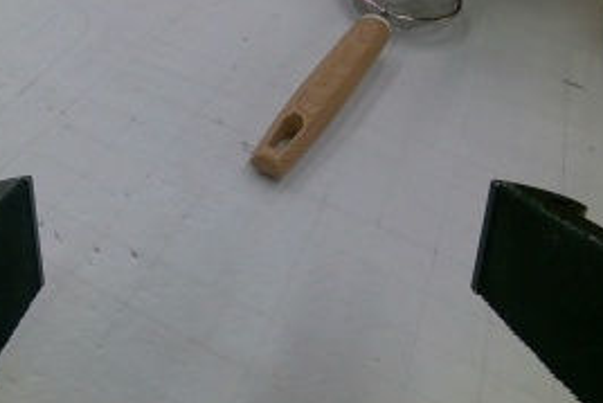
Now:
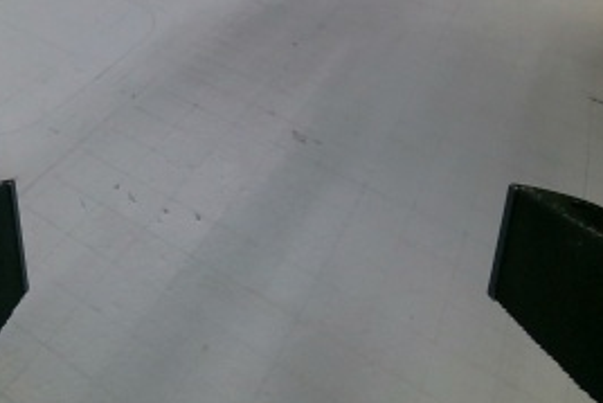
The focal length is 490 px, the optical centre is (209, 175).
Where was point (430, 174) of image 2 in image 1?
[396, 182]
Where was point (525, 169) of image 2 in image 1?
[498, 168]
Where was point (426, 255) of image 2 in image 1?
[392, 280]
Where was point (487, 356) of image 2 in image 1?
[462, 399]
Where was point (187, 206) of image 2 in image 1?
[122, 241]
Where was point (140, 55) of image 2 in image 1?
[71, 62]
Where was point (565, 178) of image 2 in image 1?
[542, 176]
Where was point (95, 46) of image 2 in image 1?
[20, 55]
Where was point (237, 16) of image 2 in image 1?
[181, 11]
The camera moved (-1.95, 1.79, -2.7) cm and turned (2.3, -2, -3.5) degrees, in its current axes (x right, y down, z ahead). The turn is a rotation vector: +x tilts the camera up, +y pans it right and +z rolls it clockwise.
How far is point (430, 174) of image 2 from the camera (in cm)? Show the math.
Same point in image 1: (396, 182)
Lens distortion: small
With the camera's turn undone = (396, 182) rotated by (-2.3, 2, 3.5) degrees = (415, 214)
Disparity in y = 214 - 174 = 40 px
Pixels from centre = 214 - 175 = 39 px
Depth = (focal length * move down - pixels from centre * move ahead) / disparity = (490 * 1.79 - 39 * (-2.7)) / 40 = (877.1 - (-105.3)) / 40 = 982.4 / 40 = 24.6 cm
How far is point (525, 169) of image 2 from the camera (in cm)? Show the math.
Same point in image 1: (498, 168)
Lens distortion: small
With the camera's turn undone = (498, 168) rotated by (-2.3, 2, 3.5) degrees = (521, 206)
Disparity in y = 206 - 169 = 37 px
Pixels from centre = 206 - 175 = 31 px
Depth = (focal length * move down - pixels from centre * move ahead) / disparity = (490 * 1.79 - 31 * (-2.7)) / 37 = (877.1 - (-83.7)) / 37 = 960.8 / 37 = 26.0 cm
